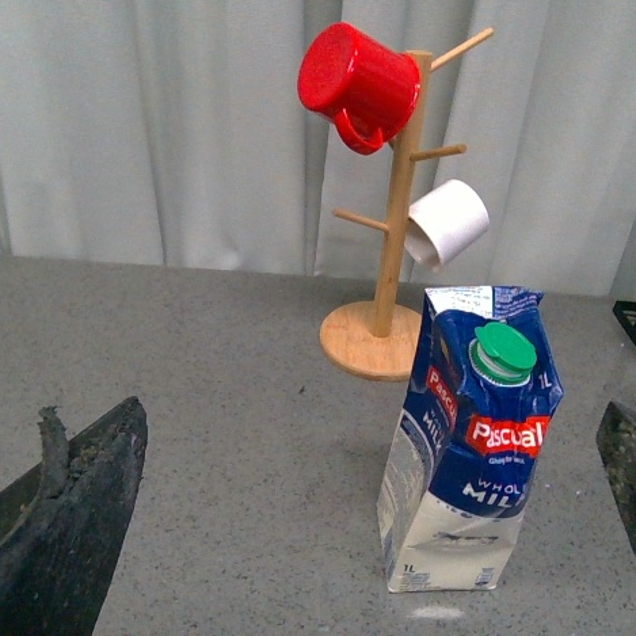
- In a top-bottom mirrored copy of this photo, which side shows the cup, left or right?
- Right.
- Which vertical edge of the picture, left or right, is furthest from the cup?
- Left.
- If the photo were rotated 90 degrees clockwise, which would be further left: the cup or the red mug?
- The cup.
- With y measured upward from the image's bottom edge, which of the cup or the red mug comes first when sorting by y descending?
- The red mug.
